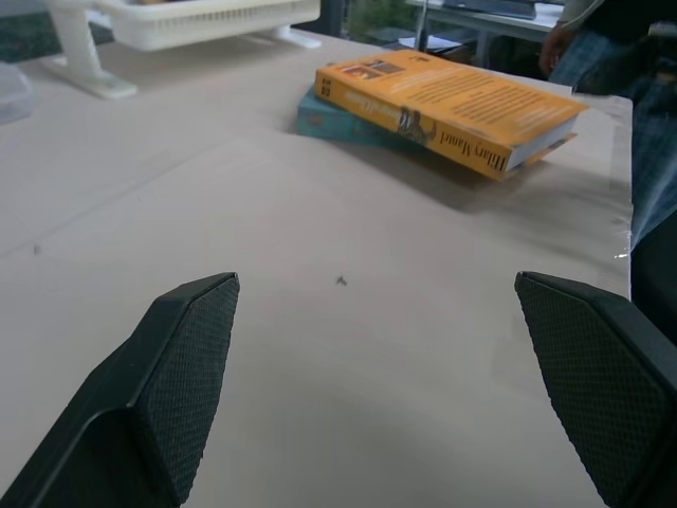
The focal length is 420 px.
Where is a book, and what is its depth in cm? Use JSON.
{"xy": [494, 124], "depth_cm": 36.1}
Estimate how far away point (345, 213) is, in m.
0.342
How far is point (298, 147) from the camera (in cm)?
42.7
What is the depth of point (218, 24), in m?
0.545
